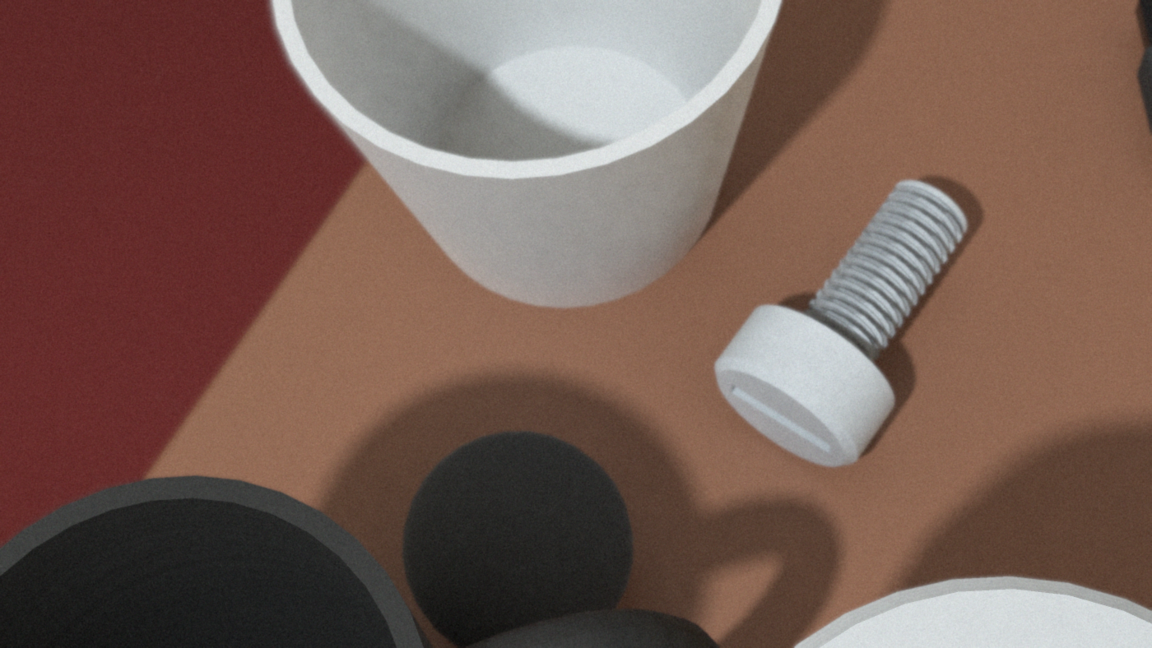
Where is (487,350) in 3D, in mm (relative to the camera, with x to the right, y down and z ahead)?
(-17, 5, 364)

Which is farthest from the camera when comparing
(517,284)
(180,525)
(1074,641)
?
(517,284)

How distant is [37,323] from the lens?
52.22 inches

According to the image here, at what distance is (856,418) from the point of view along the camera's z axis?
0.326 meters

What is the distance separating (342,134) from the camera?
1367 millimetres

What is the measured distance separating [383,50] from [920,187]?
0.102m

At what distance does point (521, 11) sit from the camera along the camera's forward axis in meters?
0.376

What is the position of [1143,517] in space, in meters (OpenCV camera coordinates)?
(0.102, 0.035, 0.339)

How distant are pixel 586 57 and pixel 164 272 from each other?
99.4cm

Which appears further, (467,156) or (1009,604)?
(467,156)

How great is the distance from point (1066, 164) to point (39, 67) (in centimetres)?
116.9

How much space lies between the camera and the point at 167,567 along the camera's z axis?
0.846 ft

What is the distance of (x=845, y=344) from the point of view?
12.82 inches

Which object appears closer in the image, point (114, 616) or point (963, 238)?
point (114, 616)

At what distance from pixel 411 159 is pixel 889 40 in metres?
0.130

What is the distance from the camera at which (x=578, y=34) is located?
0.382 metres

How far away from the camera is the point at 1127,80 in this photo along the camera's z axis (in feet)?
1.232
